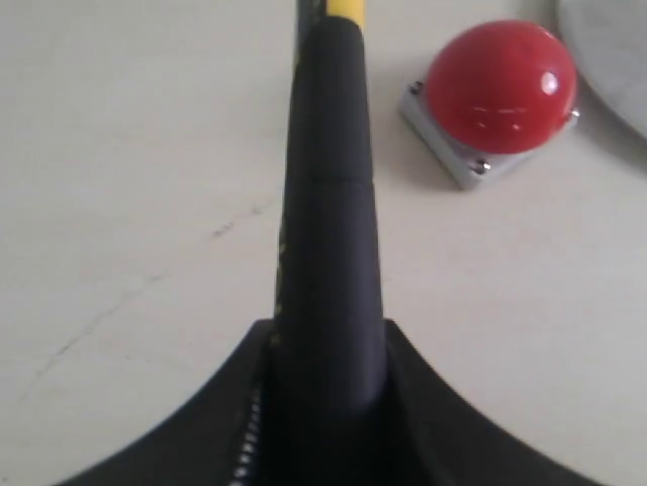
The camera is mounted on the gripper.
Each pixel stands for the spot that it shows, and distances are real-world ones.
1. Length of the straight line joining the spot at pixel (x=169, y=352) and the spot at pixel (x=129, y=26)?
25.2 centimeters.
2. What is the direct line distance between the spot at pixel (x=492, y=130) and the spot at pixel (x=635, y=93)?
14.7 centimeters.
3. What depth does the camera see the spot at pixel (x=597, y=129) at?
35.6 centimeters.
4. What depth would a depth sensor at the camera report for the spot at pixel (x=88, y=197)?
33.8 centimeters.
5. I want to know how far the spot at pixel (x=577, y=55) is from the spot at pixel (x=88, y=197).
36.6 centimeters.
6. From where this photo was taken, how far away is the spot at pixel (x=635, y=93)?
36.5 centimeters.
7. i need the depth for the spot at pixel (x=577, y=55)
37.5 centimeters.
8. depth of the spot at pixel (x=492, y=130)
29.9 centimeters.
